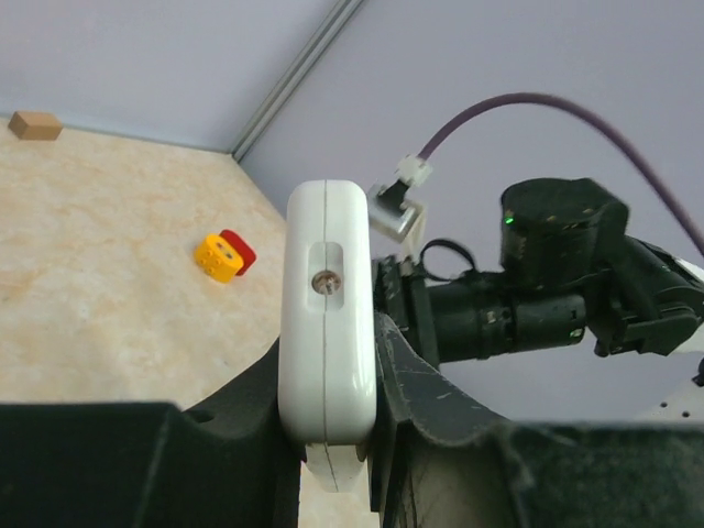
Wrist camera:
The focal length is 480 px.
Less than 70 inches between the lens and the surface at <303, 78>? yes
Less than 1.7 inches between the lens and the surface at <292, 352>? no
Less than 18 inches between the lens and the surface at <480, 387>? no
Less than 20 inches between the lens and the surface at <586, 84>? no
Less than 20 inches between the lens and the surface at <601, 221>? yes
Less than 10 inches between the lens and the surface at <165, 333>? no
